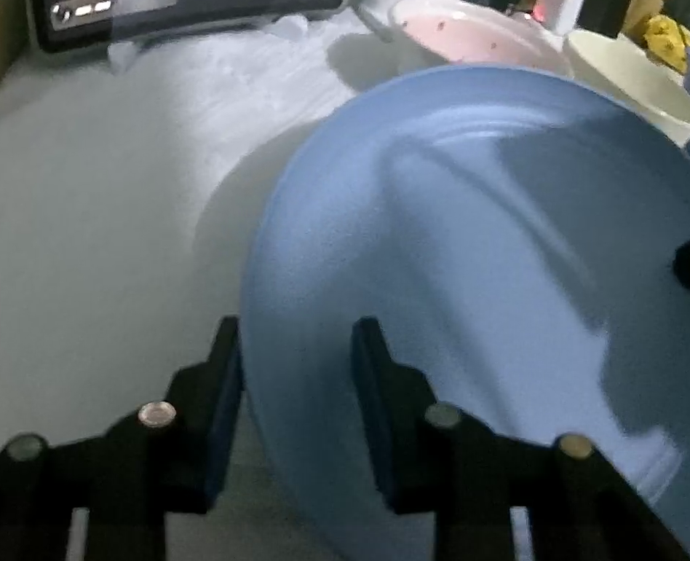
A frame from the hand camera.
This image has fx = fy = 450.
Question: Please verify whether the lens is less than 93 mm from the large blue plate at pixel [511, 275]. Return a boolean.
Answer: False

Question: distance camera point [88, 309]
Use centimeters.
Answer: Approx. 15.1 cm

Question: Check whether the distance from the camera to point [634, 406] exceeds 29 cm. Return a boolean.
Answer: False

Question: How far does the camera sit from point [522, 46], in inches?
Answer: Approx. 10.4 in

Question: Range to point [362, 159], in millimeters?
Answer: Approx. 157 mm

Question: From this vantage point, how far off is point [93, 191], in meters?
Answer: Approx. 0.184 m

